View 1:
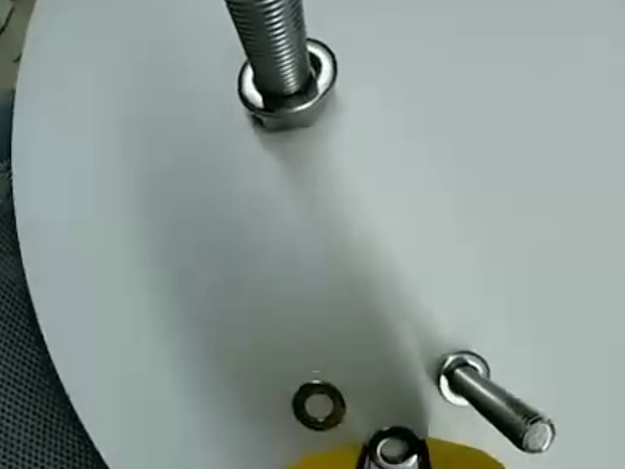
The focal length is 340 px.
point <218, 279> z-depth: 4.9 in
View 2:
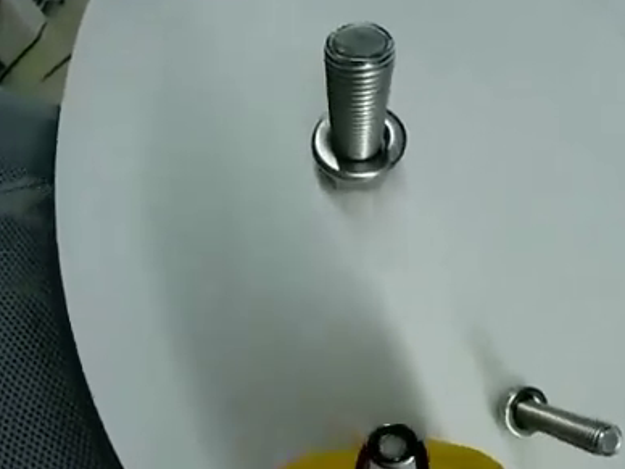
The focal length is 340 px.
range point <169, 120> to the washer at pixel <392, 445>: 7.4 in
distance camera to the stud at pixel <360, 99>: 3.8 in
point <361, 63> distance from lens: 3.3 in
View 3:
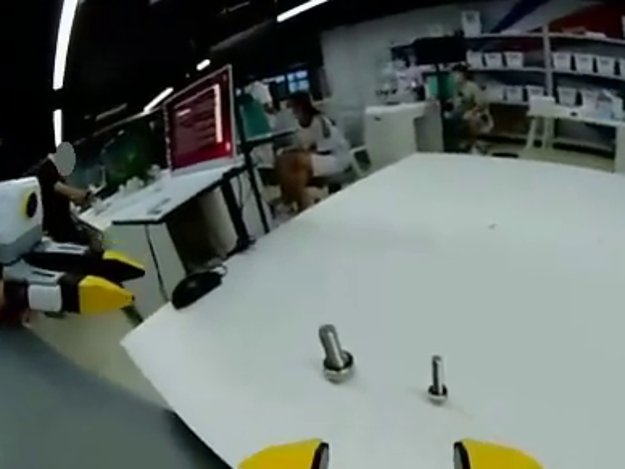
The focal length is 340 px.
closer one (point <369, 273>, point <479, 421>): point <479, 421>
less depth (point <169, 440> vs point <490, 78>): point <169, 440>
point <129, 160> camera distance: 151.4 in
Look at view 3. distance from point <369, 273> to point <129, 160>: 166.8 in
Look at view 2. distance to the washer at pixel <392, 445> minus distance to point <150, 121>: -2.6 in
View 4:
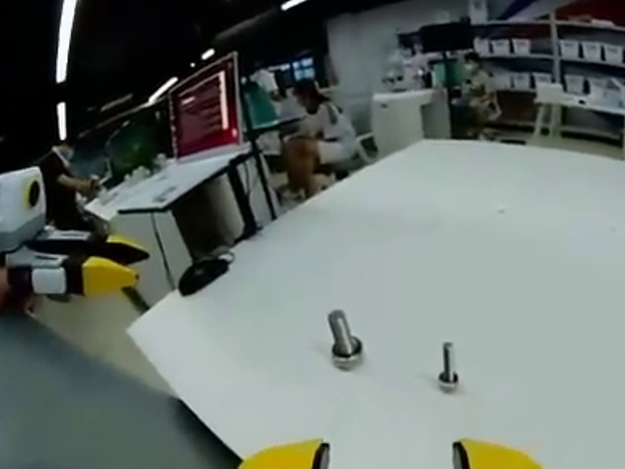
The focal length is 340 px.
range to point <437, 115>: 153.4 in
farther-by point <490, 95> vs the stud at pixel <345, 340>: 145.4 in
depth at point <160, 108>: 195.1 in
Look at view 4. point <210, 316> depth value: 20.9 in
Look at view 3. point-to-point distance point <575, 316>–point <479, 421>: 8.3 in
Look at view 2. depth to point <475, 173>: 5.5 in
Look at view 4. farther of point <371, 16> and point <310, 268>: point <371, 16>
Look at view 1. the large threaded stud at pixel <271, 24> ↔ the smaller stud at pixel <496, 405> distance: 4.5 in
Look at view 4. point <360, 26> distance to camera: 207.0 in
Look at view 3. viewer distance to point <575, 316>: 13.0 in
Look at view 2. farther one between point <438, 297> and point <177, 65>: point <177, 65>
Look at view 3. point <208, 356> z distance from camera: 18.2 in
